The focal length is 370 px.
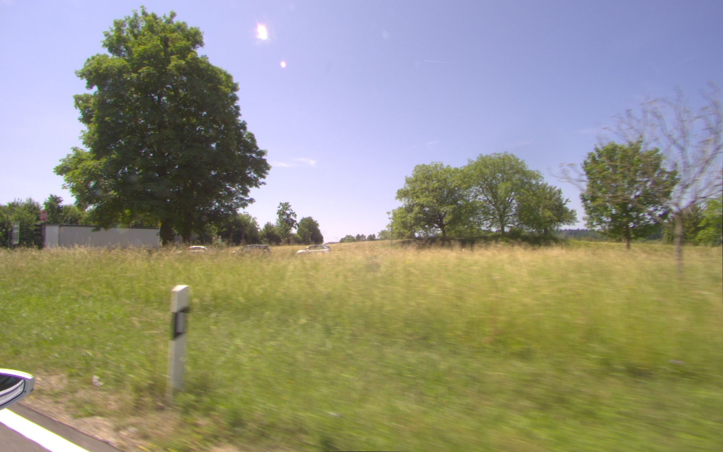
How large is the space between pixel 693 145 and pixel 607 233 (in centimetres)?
1962

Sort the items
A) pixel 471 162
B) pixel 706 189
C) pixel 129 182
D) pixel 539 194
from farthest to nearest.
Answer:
pixel 539 194 → pixel 471 162 → pixel 129 182 → pixel 706 189

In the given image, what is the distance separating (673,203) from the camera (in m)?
9.25

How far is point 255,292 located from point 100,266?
639cm

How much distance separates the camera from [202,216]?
2251 cm

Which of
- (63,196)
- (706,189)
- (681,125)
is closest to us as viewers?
(706,189)

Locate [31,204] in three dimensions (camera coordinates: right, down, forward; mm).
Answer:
(-64125, -5365, 71844)

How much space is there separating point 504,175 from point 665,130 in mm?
49419

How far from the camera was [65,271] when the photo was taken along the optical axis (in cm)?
1144

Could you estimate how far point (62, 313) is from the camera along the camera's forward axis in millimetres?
7411

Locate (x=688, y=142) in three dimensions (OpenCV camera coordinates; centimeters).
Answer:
(743, -198, 840)

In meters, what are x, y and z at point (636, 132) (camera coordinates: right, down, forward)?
(7.49, -2.65, 10.08)

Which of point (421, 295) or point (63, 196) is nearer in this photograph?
point (421, 295)

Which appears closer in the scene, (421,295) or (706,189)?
(421,295)

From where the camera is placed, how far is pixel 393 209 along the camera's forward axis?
202 feet

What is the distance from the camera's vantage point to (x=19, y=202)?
2898 inches

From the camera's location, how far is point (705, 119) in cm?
742

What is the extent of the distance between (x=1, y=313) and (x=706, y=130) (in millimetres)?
16396

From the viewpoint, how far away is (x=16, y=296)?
31.0 feet

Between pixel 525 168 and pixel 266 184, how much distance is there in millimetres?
41024

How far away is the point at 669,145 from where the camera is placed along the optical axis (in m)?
9.00

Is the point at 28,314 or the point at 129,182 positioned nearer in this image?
the point at 28,314

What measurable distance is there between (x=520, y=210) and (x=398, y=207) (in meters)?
17.6
